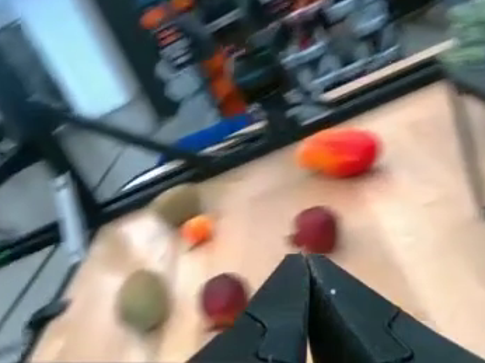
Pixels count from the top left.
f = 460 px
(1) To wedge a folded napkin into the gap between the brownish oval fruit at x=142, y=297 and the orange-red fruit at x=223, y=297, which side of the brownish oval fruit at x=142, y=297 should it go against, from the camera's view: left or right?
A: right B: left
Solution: A
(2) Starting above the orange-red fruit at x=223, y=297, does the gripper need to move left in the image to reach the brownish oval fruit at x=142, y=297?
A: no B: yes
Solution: B
